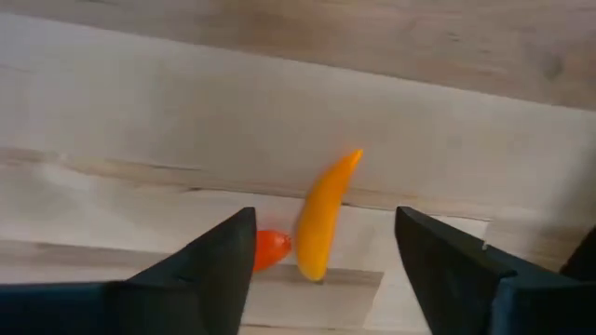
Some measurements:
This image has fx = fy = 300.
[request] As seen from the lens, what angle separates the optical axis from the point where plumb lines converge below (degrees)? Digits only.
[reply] 29
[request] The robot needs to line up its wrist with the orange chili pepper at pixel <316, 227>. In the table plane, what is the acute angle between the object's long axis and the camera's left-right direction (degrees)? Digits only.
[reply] 74
